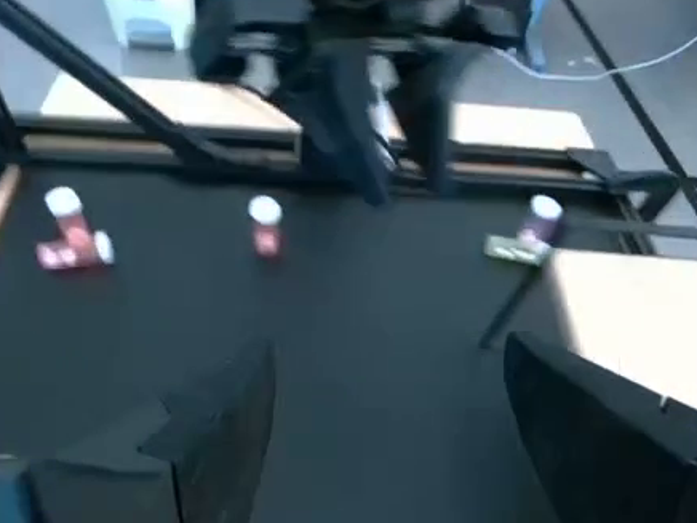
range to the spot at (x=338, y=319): 507 millimeters.
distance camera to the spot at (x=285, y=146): 631 millimeters.
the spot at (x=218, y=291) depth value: 509 millimeters.
